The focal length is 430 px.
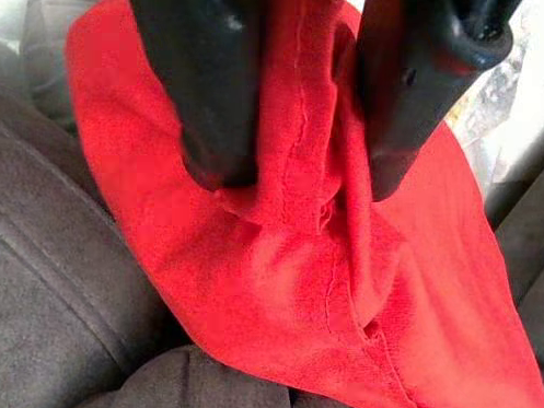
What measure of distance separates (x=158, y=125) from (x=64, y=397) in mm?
109

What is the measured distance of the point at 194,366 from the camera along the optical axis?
152 millimetres

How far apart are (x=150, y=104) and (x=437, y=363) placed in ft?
0.381

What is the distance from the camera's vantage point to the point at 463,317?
161 mm

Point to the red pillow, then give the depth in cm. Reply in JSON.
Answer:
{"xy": [316, 275], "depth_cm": 8.7}

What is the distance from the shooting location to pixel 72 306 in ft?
0.565

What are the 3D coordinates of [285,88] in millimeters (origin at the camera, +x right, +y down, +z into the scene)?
(2, -16, 61)

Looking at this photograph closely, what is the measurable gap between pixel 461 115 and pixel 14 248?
2.830 ft

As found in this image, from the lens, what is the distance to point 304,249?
8.5cm

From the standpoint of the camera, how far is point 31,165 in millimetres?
188

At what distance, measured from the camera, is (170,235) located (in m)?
0.117

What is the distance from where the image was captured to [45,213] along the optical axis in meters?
0.178

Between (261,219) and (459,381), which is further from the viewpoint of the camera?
(459,381)

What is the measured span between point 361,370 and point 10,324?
0.396ft

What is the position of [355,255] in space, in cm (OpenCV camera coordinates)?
(1.6, 1.0, 8.3)

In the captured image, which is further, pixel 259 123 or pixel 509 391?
pixel 509 391

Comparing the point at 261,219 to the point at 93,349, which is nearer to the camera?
the point at 261,219

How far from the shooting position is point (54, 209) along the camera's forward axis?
7.18 inches
